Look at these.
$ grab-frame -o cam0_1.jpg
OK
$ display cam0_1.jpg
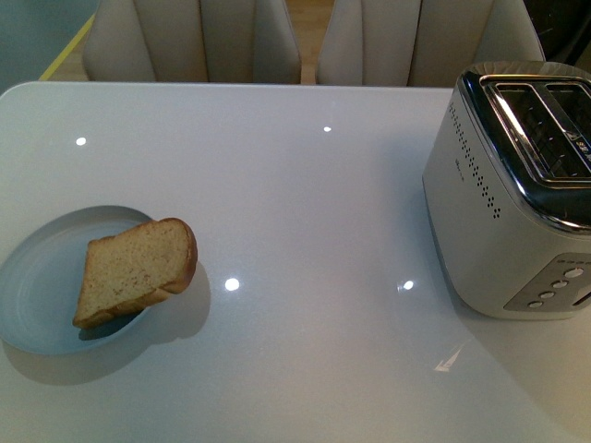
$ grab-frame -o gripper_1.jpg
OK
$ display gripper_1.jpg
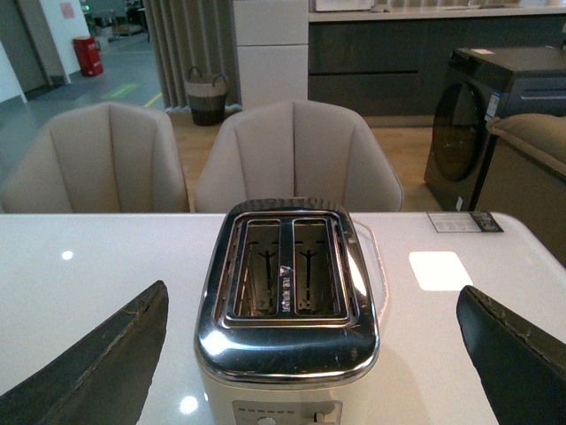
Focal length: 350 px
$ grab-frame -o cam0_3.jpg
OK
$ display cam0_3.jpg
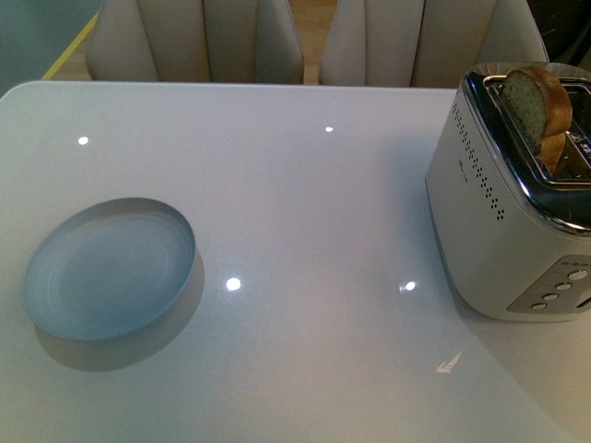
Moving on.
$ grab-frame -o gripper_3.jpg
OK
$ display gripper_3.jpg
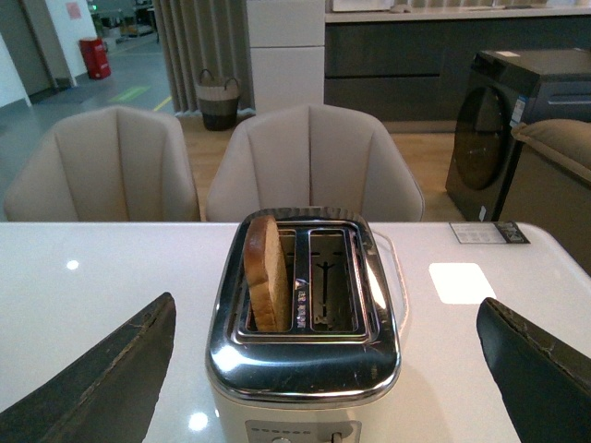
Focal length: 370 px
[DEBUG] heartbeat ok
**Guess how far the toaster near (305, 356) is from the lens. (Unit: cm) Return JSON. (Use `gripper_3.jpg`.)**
{"result_cm": 26.9}

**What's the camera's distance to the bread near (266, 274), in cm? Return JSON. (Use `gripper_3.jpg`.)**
{"result_cm": 30.9}

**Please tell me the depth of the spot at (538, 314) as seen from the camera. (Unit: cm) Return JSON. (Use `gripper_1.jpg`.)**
{"result_cm": 53.8}

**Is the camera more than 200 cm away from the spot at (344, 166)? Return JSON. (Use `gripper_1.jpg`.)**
{"result": false}

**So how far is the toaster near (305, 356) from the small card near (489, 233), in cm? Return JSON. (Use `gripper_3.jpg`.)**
{"result_cm": 60.3}

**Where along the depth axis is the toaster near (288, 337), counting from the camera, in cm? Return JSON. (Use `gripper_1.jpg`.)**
{"result_cm": 27.3}

